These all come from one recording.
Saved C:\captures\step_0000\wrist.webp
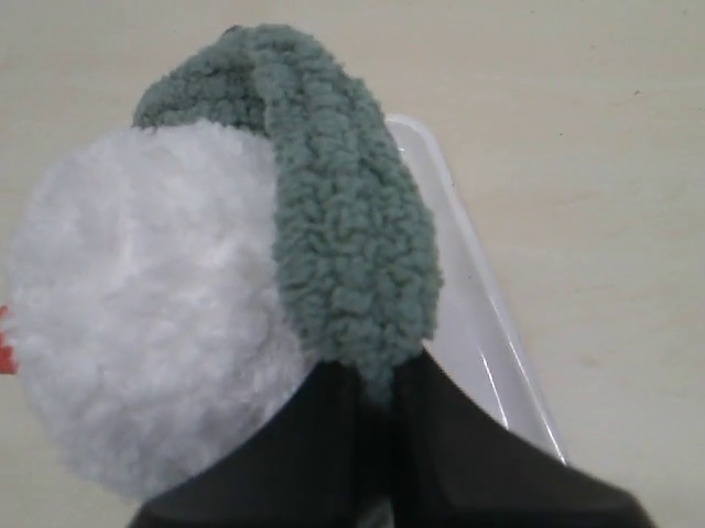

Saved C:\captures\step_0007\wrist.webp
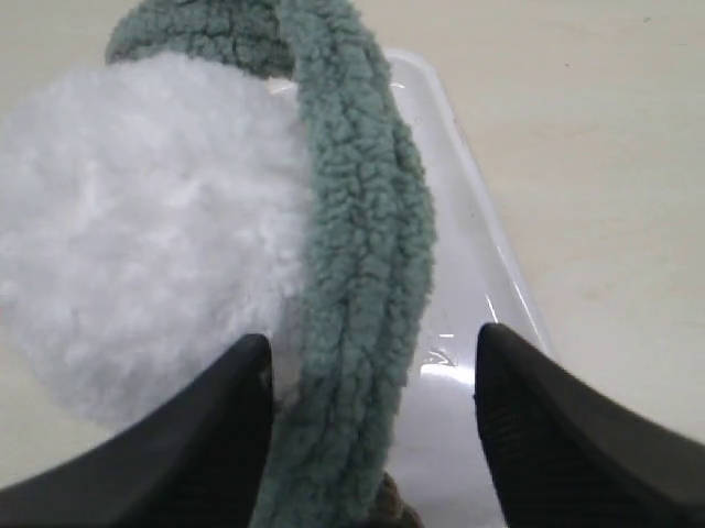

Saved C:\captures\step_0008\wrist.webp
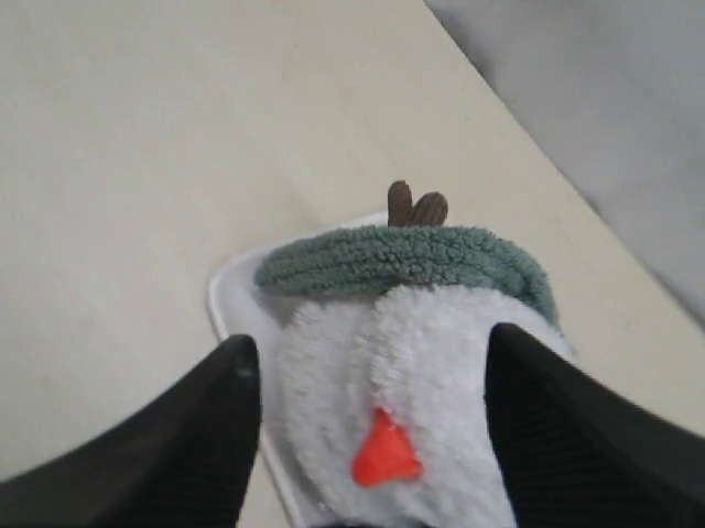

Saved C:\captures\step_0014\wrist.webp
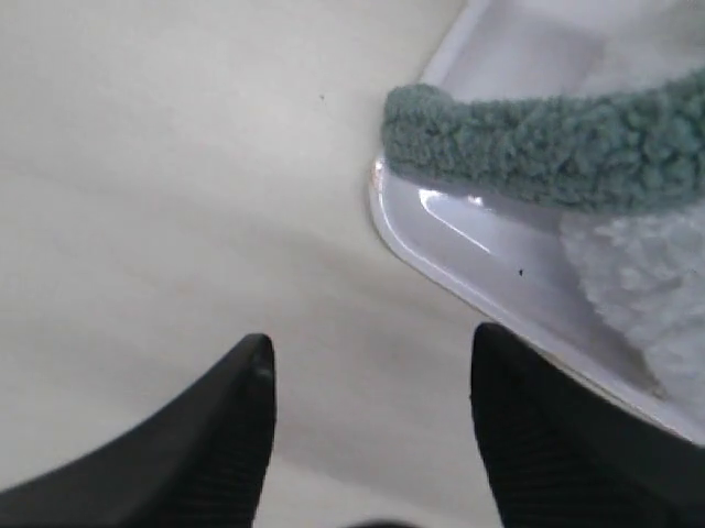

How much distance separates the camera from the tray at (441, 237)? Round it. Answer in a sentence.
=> The camera is 21 centimeters from the tray at (441, 237).
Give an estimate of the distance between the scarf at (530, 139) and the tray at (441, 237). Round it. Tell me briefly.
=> Roughly 9 centimeters.
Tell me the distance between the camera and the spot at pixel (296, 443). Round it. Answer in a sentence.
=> Its depth is about 22 centimeters.
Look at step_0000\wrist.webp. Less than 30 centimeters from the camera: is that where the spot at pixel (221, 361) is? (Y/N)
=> Y
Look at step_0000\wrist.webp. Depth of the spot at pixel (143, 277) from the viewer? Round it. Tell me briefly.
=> About 12 centimeters.
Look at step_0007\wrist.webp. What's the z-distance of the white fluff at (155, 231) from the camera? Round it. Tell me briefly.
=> About 12 centimeters.
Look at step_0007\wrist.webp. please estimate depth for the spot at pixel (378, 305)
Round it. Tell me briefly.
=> Looks like 12 centimeters.
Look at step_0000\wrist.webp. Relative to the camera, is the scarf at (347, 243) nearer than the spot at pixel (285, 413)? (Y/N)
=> N
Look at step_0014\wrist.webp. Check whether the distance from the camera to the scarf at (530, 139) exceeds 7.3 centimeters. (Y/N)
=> Y
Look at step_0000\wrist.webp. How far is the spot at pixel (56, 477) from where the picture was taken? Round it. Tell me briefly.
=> Roughly 29 centimeters from the viewpoint.
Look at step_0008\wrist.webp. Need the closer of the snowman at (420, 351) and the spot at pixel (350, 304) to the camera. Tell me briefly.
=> Going with the snowman at (420, 351).
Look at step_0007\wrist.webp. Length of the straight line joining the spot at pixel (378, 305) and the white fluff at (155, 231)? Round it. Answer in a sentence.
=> My estimate is 5 centimeters.
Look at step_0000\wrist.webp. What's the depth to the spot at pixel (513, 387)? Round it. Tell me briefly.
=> Approximately 28 centimeters.
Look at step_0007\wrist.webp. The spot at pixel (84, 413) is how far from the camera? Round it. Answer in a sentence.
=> I'd estimate 13 centimeters.
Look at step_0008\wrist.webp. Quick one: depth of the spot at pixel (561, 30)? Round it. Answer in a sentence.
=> Its depth is about 44 centimeters.
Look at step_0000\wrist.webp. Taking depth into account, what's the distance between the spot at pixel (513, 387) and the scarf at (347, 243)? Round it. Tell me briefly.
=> About 20 centimeters, straight-line.
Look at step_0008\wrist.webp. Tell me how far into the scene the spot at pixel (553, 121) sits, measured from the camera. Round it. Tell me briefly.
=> Around 49 centimeters.
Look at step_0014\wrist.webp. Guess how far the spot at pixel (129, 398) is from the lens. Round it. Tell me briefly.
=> 21 centimeters from the camera.
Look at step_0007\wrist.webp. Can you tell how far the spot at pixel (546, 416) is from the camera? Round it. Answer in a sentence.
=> I'd estimate 8 centimeters.
